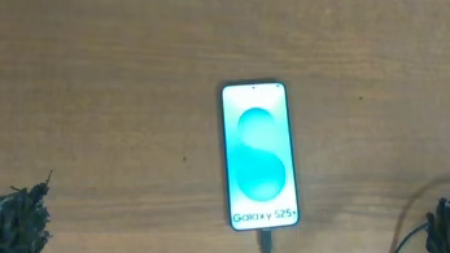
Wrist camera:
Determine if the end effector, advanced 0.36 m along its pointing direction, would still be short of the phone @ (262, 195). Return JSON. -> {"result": false}
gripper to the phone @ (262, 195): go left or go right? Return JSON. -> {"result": "right"}
